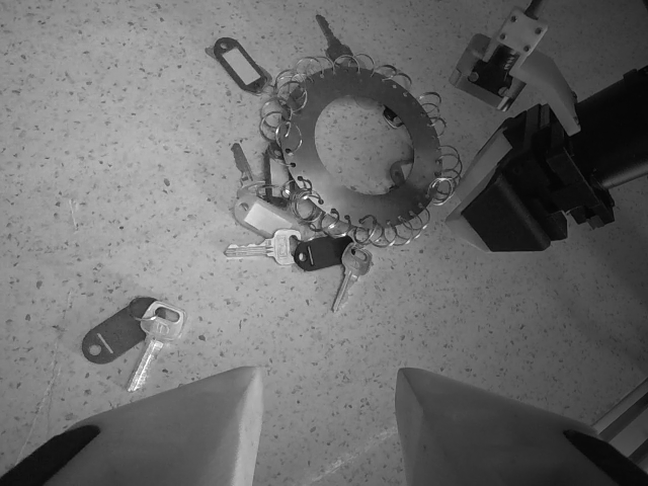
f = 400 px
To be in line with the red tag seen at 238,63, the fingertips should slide 7.2 cm to the left.
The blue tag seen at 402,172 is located 25.1 cm from the end effector's fingertips.
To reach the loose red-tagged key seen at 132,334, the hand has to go left.
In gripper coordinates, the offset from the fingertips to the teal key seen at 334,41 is 0.2 cm to the right, 7.4 cm up and 31.5 cm forward.
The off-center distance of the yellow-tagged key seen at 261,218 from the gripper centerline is 4.8 cm to the left.
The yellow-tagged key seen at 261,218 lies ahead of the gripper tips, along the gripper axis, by 18.4 cm.
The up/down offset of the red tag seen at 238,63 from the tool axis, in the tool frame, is 5.9 cm up.
